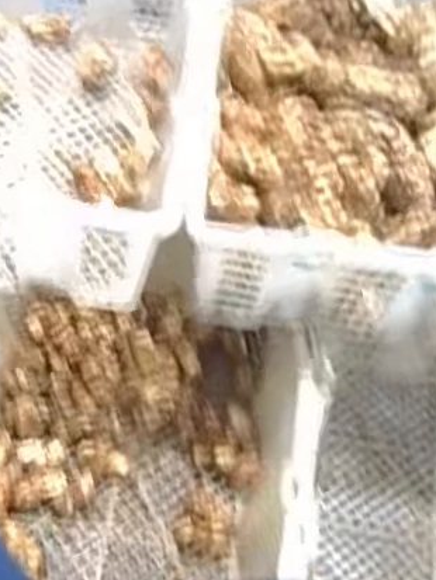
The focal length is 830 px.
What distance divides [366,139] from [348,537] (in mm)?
429

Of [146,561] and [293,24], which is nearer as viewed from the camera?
[146,561]

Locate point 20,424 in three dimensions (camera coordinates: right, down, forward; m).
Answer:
(-0.218, 0.149, 0.890)

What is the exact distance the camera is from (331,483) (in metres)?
0.94

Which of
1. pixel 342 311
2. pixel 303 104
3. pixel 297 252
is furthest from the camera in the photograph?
pixel 303 104

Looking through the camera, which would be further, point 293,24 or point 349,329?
point 293,24

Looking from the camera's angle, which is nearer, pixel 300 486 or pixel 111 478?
pixel 300 486

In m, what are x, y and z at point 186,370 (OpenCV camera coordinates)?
(-0.039, 0.097, 0.989)

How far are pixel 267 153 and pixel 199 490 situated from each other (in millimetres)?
368

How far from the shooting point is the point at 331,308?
2.696ft

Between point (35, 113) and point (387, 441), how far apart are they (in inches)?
22.37

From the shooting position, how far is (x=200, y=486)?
2.972ft

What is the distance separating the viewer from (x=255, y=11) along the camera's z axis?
1.00 metres

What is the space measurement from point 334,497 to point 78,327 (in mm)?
354

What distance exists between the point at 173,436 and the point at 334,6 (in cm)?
51.1

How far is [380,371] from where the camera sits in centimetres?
104.3

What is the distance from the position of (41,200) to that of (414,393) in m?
0.51

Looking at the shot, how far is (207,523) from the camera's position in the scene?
86.7cm

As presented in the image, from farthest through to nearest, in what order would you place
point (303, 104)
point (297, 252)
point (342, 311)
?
1. point (303, 104)
2. point (342, 311)
3. point (297, 252)

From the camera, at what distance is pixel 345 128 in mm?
903

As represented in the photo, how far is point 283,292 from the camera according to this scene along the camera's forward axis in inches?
31.73

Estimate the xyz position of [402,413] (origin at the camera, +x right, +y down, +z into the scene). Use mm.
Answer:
(218, 149, 1006)

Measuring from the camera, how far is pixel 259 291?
80.6cm
